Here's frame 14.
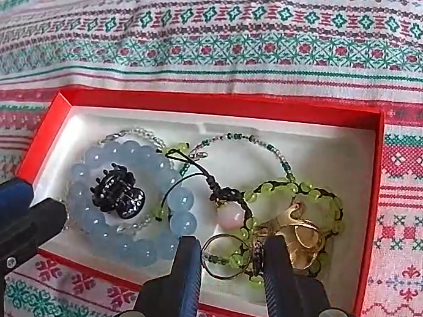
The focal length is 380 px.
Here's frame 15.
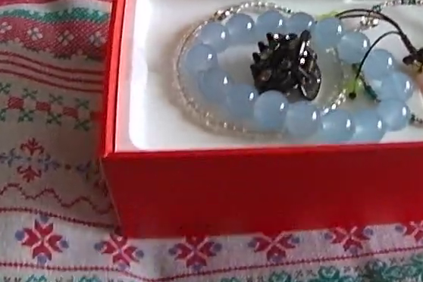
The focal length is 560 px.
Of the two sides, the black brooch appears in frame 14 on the left.
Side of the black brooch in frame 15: right.
